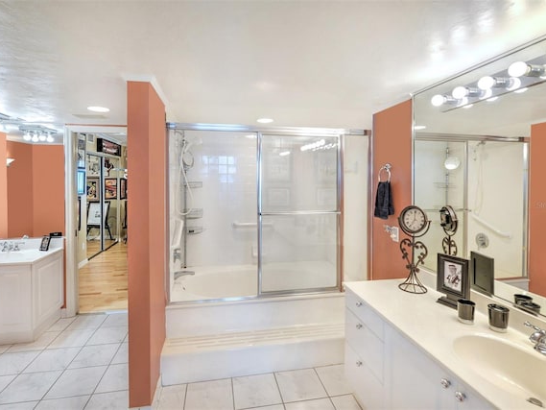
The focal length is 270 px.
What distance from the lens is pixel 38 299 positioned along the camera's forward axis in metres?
2.62

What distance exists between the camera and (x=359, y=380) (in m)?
1.86

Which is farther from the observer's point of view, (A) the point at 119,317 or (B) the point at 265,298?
(A) the point at 119,317

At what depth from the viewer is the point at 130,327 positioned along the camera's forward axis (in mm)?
1759

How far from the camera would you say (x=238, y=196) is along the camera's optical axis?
3.63 metres

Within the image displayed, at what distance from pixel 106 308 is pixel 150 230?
7.54ft

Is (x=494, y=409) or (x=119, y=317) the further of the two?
(x=119, y=317)

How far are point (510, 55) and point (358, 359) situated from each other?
80.1 inches

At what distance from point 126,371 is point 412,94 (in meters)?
3.29

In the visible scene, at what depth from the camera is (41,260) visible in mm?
2652

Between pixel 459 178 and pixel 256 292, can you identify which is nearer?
pixel 459 178

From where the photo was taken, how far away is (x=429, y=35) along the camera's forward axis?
1.29 meters

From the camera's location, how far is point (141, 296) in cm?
178

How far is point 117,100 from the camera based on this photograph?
2.22 m

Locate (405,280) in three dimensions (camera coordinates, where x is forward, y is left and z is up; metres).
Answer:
(2.13, -1.03, -0.59)

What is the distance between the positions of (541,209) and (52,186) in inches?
167

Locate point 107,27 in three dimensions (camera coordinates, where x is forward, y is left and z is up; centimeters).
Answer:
(120, 76, 81)

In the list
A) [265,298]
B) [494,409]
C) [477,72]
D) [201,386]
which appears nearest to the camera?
[494,409]

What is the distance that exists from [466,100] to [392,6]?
1.04 metres

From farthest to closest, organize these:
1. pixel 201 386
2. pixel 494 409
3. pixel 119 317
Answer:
pixel 119 317
pixel 201 386
pixel 494 409

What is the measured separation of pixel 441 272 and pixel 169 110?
2.51 metres

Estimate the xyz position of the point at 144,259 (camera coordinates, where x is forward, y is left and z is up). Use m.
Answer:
(1.78, 0.87, -0.37)

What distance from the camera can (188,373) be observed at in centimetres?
215
